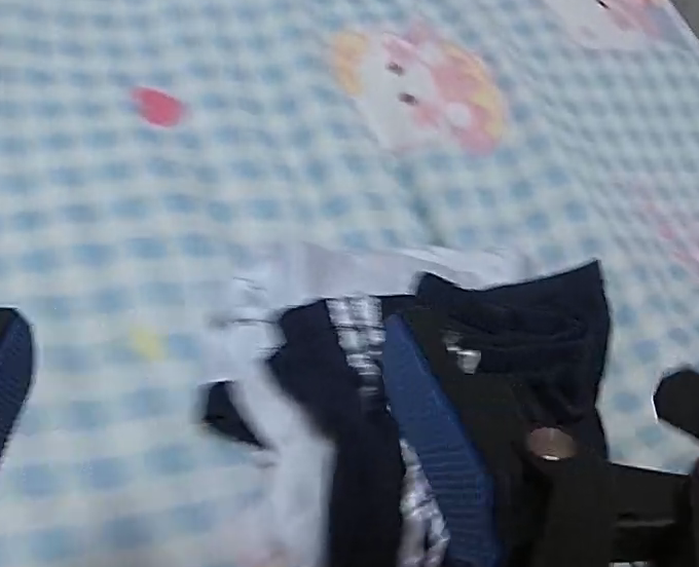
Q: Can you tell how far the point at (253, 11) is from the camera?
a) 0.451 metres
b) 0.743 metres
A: a
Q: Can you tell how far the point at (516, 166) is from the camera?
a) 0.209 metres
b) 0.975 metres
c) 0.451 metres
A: c
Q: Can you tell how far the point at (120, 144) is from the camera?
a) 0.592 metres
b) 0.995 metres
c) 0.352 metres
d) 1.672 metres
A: c
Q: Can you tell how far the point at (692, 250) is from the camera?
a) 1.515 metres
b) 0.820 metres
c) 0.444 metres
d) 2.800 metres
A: c
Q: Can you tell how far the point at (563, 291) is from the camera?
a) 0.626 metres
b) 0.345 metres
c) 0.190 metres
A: b
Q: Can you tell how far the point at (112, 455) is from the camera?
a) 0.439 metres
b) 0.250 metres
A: b
